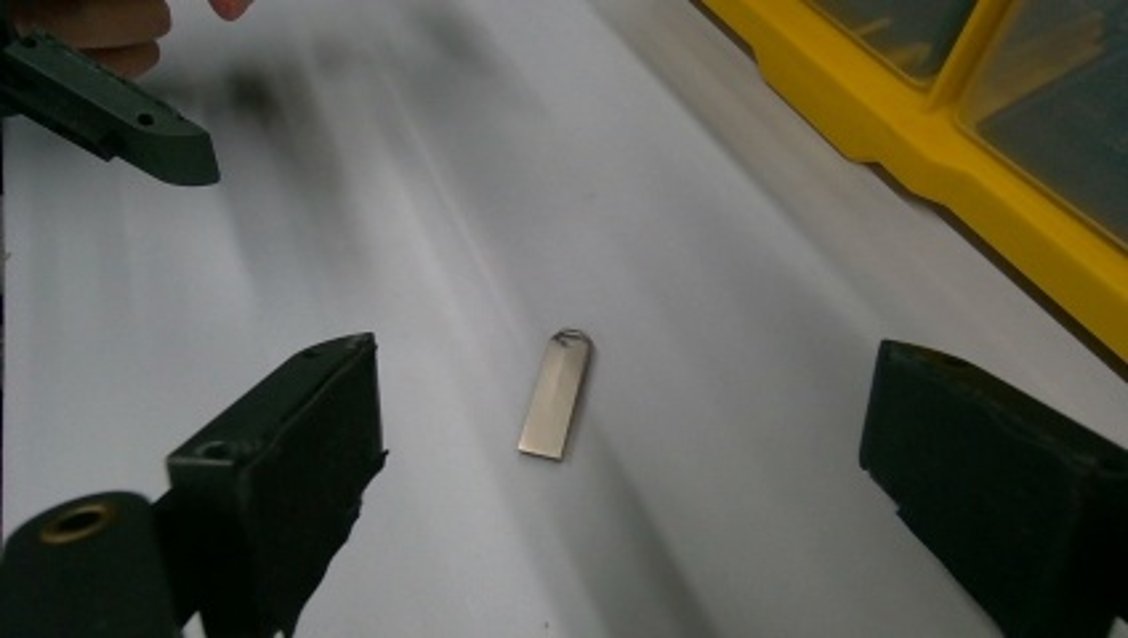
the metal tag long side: 4 cm.
